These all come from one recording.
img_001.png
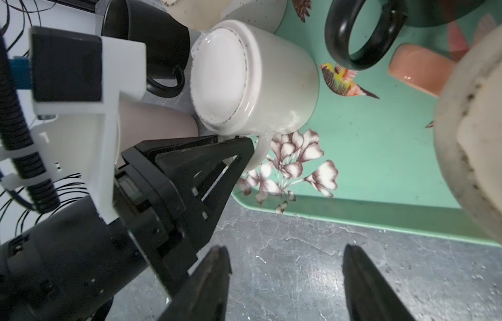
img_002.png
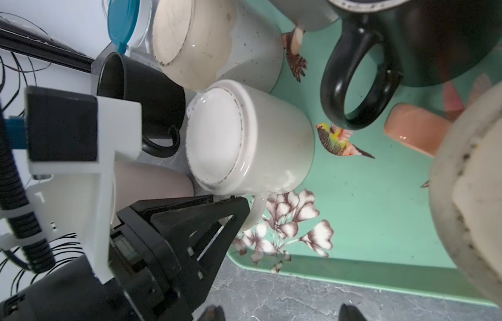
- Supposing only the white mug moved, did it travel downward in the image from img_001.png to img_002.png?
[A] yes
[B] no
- A
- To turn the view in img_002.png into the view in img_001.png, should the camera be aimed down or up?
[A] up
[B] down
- B
